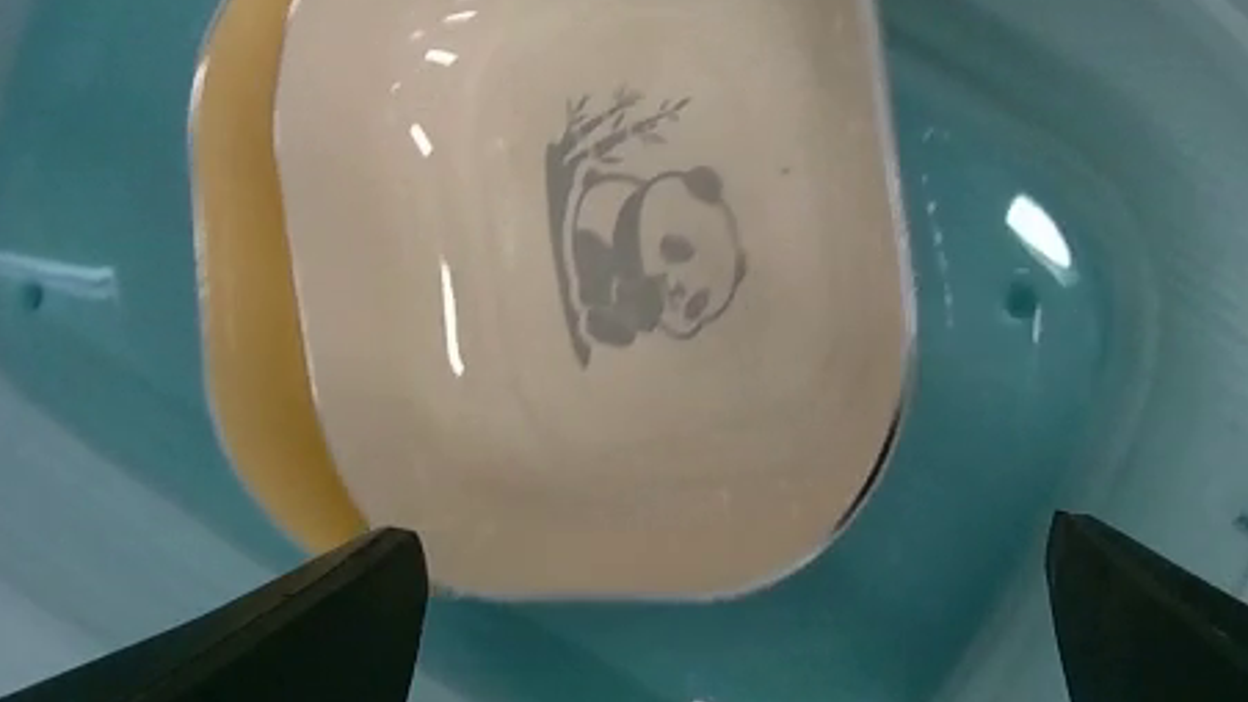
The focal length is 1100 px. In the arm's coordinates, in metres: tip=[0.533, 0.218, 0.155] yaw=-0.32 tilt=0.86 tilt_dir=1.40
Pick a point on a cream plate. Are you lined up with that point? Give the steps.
Cream plate: at (586, 156)
Going straight down, the gripper lands at: (802, 497)
Offset right in the image ~ -0.045 m
Offset up in the image ~ 0.069 m
Image right, in the arm's axes = (cos(yaw), sin(yaw)) = (cos(-0.32), sin(-0.32)) = (0.949, -0.315)
Image up, in the arm's axes = (-sin(yaw), cos(yaw)) = (0.315, 0.949)
Move = offset right * image right + offset up * image up = -0.045 * (0.949, -0.315) + 0.069 * (0.315, 0.949) = (-0.021, 0.080) m
New position = tip + move = (0.533, 0.218) + (-0.021, 0.080) = (0.512, 0.298) m
Distance to move = sqrt((-0.021)**2 + 0.080**2) = 0.083 m
Lined up (within 0.02 m)? 0.083 >= 0.02, so no
